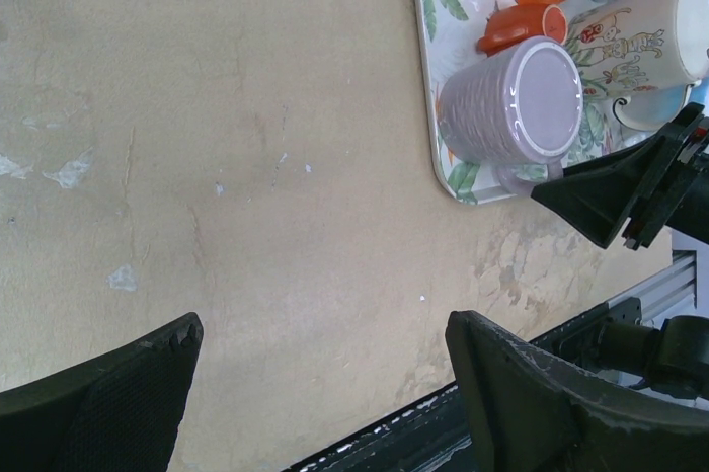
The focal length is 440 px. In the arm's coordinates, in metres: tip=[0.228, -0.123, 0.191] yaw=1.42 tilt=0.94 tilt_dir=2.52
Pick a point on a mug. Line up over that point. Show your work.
Mug: pixel (527, 20)
Spot straight below the gripper: (204, 276)
Error right in the picture ~ 0.270 m
Error up in the picture ~ 0.223 m
Picture right, in the arm's axes = (cos(yaw), sin(yaw)) = (cos(1.42), sin(1.42)) = (0.150, 0.989)
Picture up, in the arm's axes = (-sin(yaw), cos(yaw)) = (-0.989, 0.150)
Move = error right * picture right + error up * picture up = 0.270 * (0.150, 0.989) + 0.223 * (-0.989, 0.150) = (-0.180, 0.300) m
New position = tip + move = (0.228, -0.123) + (-0.180, 0.300) = (0.048, 0.177) m
Distance to move = sqrt((-0.180)**2 + 0.300**2) = 0.350 m
Lined up before the move (within 0.02 m)? 0.350 >= 0.02, so no
